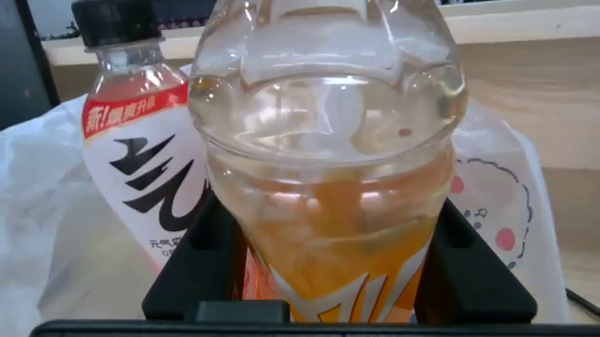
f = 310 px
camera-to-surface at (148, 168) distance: 10.6 cm
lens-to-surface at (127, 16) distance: 10.2 cm
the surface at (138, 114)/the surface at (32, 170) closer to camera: the surface at (138, 114)
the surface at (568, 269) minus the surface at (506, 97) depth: -7.5 cm
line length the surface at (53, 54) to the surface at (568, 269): 45.0 cm
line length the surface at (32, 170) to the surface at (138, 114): 11.6 cm
